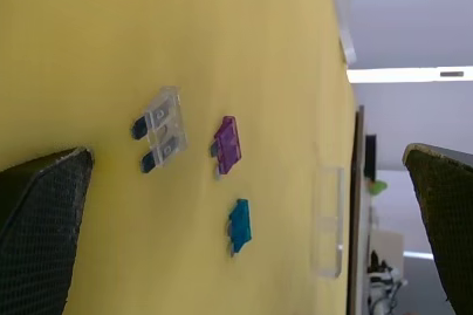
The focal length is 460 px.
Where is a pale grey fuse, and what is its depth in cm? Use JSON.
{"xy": [159, 125], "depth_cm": 12.9}
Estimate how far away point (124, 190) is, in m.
0.11
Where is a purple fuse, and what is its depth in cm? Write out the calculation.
Position in the image: (227, 145)
Opposite edges: (225, 116), (225, 173)
Span in pixels = 173 - 116 = 57 px
Physical span ≈ 2.2 cm
Distance = focal length * physical span / span in pixels = 460 * 2.2 / 57 = 17.8 cm
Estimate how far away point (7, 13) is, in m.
0.08
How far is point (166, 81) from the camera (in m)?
0.13
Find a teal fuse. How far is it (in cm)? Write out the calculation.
Position in the image: (240, 226)
Opposite edges: (240, 199), (240, 252)
Span in pixels = 252 - 199 = 53 px
Physical span ≈ 2.3 cm
Distance = focal length * physical span / span in pixels = 460 * 2.3 / 53 = 20.0 cm
